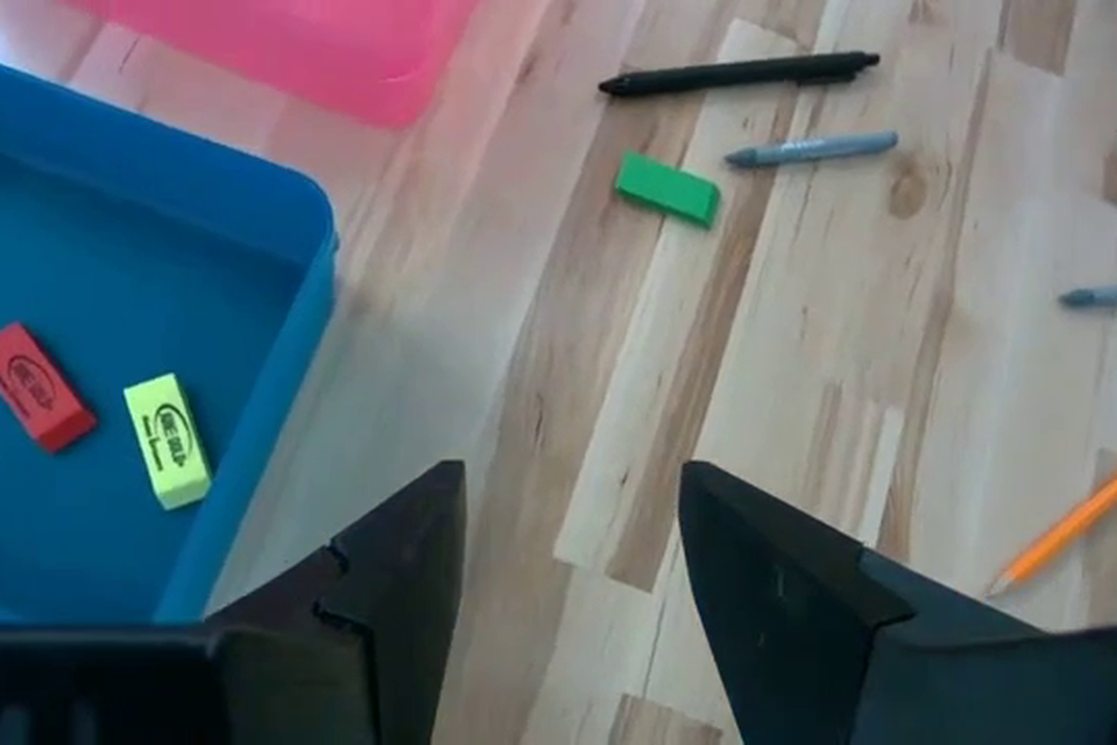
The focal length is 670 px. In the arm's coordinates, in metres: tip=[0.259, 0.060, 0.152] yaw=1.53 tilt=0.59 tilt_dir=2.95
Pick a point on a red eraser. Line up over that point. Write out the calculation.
Red eraser: at (34, 383)
Going straight down, the gripper lands at: (508, 523)
Gap right in the image ≈ -0.182 m
Gap up in the image ≈ 0.051 m
Image right, in the arm's axes = (cos(yaw), sin(yaw)) = (cos(1.53), sin(1.53)) = (0.041, 0.999)
Image up, in the arm's axes = (-sin(yaw), cos(yaw)) = (-0.999, 0.041)
Move = gap right × image right + gap up × image up = -0.182 × (0.041, 0.999) + 0.051 × (-0.999, 0.041) = (-0.058, -0.180) m
Goal = tip + move = (0.259, 0.060) + (-0.058, -0.180) = (0.201, -0.120) m
Length of the move = √((-0.058)² + (-0.180)²) = 0.189 m
Lined up to begin with (within 0.02 m)? 0.189 ≥ 0.02, so no
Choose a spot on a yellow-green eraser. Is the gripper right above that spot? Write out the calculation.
Yellow-green eraser: at (164, 439)
Going straight down, the gripper lands at: (508, 523)
Gap right in the image ≈ -0.133 m
Gap up in the image ≈ 0.031 m
Image right, in the arm's axes = (cos(yaw), sin(yaw)) = (cos(1.53), sin(1.53)) = (0.041, 0.999)
Image up, in the arm's axes = (-sin(yaw), cos(yaw)) = (-0.999, 0.041)
Move = gap right × image right + gap up × image up = -0.133 × (0.041, 0.999) + 0.031 × (-0.999, 0.041) = (-0.036, -0.132) m
Goal = tip + move = (0.259, 0.060) + (-0.036, -0.132) = (0.223, -0.072) m
Length of the move = √((-0.036)² + (-0.132)²) = 0.137 m
Lined up (within 0.02 m)? 0.137 ≥ 0.02, so no
